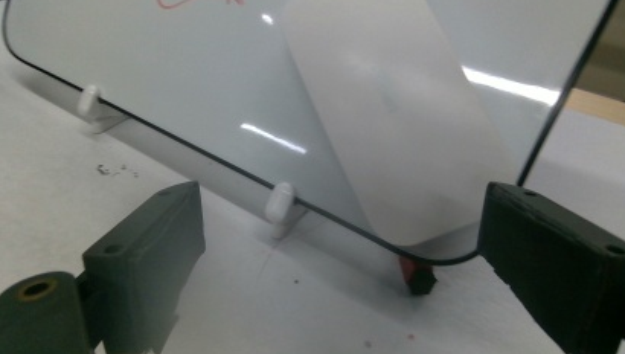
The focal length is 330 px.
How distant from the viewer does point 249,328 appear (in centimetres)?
15.9

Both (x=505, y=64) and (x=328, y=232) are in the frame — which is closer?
(x=505, y=64)

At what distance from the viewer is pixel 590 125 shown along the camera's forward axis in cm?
30.6

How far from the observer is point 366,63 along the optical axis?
0.517 feet

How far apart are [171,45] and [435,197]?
0.184 meters

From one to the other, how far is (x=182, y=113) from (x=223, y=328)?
0.425 feet

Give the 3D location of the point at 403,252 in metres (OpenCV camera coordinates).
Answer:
(0.045, 0.037, 0.165)

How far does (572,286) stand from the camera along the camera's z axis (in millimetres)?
67

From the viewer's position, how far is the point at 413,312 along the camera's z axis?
6.73 inches

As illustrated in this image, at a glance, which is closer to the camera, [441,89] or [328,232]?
[441,89]

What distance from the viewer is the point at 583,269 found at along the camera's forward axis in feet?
0.212

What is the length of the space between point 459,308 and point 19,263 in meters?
0.233

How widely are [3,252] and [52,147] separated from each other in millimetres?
89

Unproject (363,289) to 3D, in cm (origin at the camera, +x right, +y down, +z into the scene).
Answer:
(2.7, 6.0, 17.7)

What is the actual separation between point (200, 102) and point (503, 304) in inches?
8.19

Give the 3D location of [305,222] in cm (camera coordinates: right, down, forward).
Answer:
(-0.4, 2.8, 20.5)

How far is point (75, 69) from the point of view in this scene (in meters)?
0.242

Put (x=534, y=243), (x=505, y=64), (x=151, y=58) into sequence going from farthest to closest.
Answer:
(x=151, y=58) > (x=505, y=64) > (x=534, y=243)

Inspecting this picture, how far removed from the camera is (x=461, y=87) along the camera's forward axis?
14.8cm

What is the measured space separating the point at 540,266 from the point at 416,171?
2.97 inches

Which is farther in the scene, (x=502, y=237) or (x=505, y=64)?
(x=505, y=64)

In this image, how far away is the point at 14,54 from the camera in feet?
0.884

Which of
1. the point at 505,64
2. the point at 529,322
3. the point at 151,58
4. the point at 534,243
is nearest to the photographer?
the point at 534,243
